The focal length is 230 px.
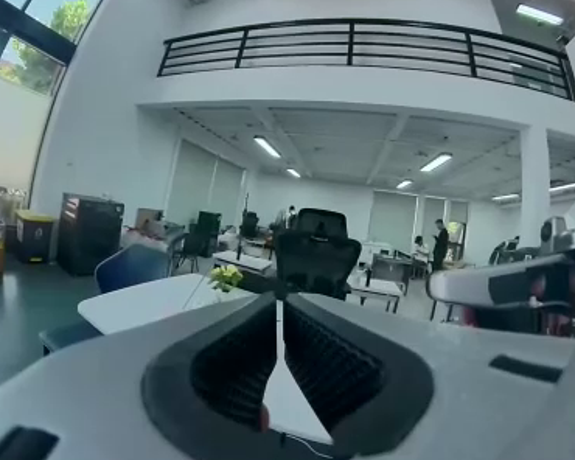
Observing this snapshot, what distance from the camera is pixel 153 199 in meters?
3.687

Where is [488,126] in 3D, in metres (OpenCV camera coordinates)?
(2.744, -1.246, 2.422)

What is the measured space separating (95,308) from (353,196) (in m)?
5.384

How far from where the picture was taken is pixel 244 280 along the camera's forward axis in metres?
1.022

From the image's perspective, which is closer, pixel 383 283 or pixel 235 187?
pixel 383 283

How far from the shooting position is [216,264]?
2.569 meters

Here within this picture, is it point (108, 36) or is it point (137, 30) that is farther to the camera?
point (137, 30)

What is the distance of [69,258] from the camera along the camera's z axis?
195.6 cm

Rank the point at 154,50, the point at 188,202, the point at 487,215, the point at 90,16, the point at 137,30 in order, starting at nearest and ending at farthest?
1. the point at 90,16
2. the point at 137,30
3. the point at 154,50
4. the point at 188,202
5. the point at 487,215

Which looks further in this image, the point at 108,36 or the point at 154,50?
the point at 154,50

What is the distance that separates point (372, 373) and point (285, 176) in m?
5.734

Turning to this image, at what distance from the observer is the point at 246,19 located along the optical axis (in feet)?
8.477

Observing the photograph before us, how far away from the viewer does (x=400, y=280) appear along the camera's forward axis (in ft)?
15.582

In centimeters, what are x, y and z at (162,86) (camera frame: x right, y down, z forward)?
(-183.7, -204.6, 271.7)

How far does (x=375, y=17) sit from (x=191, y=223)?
5.009 m

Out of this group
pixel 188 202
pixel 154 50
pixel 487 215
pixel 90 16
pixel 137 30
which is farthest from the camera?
pixel 487 215

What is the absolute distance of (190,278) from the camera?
0.955 meters

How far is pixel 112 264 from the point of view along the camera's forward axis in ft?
3.313

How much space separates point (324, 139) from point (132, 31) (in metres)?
3.681

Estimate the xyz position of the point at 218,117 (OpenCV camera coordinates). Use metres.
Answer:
(-1.223, -1.966, 3.691)

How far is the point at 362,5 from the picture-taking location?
2156mm

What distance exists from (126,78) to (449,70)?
4.323 meters

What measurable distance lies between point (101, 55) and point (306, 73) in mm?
2788
